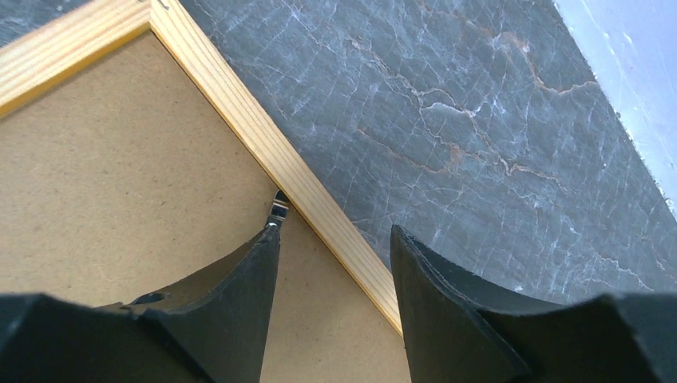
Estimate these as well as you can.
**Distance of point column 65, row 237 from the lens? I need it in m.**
0.129 m

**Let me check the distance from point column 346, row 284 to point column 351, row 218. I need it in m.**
0.035 m

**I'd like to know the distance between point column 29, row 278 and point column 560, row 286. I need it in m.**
0.305 m

